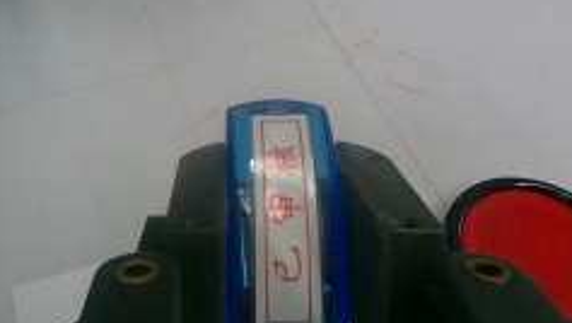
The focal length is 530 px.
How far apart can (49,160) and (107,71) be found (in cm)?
6.1

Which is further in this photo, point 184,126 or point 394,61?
point 394,61

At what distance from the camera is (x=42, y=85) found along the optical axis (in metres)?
0.263

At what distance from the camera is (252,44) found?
288 millimetres

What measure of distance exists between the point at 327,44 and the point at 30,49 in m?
0.164

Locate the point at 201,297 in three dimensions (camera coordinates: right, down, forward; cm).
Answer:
(-1.1, 1.8, 6.9)

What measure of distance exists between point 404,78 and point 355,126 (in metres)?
0.043

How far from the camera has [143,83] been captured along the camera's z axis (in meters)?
0.268

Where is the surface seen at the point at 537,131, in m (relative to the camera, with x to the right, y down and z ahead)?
(0.120, -0.015, 0.265)

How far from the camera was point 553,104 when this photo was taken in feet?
0.906

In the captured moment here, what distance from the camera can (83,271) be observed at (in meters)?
0.209

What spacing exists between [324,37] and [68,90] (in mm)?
141

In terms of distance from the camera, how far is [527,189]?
23.0cm

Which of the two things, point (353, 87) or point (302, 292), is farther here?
point (353, 87)

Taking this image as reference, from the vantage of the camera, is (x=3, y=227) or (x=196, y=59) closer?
(x=3, y=227)

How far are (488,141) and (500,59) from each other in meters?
0.058

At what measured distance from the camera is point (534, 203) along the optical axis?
227mm

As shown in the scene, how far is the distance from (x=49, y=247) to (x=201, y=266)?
0.172 m

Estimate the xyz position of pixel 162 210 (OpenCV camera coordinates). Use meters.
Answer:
(-0.054, 0.022, 0.227)

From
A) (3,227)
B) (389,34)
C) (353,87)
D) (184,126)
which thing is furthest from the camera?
(389,34)

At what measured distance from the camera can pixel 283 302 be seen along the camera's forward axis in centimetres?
7.3

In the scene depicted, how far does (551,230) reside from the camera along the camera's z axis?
0.220 m

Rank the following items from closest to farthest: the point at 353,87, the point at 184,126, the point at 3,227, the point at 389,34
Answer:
the point at 3,227
the point at 184,126
the point at 353,87
the point at 389,34
